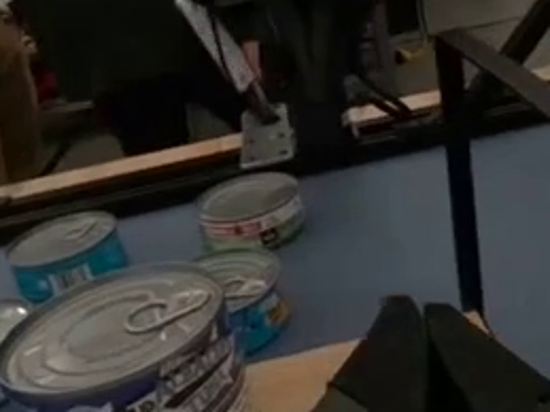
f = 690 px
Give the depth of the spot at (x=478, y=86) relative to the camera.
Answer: 63.7 centimetres
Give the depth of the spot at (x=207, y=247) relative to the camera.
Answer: 55.4 centimetres
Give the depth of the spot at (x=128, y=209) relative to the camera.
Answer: 67.0 centimetres
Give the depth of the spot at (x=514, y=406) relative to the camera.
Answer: 6.8 centimetres
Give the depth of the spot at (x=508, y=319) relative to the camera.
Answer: 38.5 centimetres
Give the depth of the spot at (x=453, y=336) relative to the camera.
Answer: 8.9 centimetres
